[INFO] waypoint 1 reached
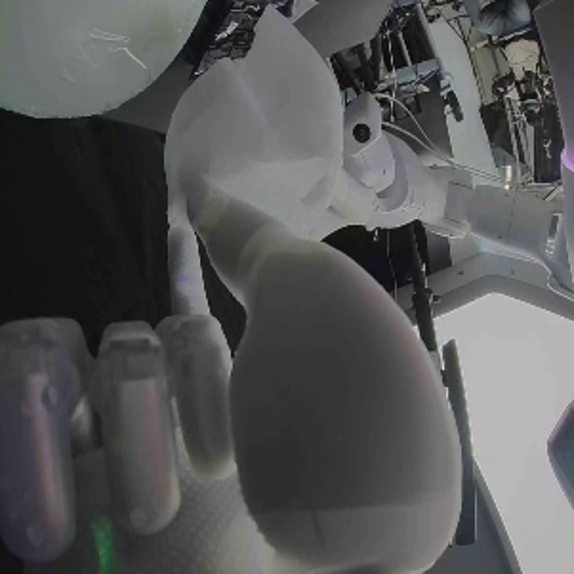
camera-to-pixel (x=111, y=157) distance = 68.1 centimetres.
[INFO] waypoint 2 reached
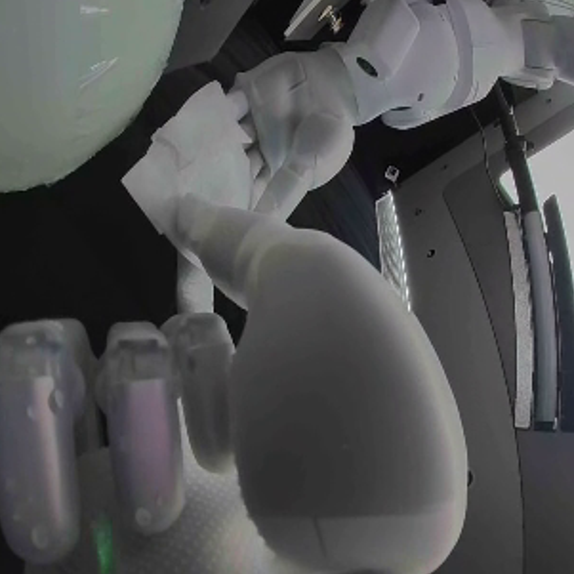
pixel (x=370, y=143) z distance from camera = 273.7 centimetres.
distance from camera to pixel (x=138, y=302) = 53.2 centimetres.
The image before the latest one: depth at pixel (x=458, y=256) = 262.3 centimetres.
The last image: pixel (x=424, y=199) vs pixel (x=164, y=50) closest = Pixel (x=164, y=50).
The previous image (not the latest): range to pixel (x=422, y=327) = 67.0 centimetres.
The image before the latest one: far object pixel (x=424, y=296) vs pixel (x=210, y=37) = Pixel (x=424, y=296).
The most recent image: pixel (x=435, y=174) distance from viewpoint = 264.0 centimetres.
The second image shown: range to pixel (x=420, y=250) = 220.0 centimetres.
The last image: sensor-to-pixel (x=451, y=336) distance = 157.6 centimetres.
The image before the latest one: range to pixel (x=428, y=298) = 70.3 centimetres.
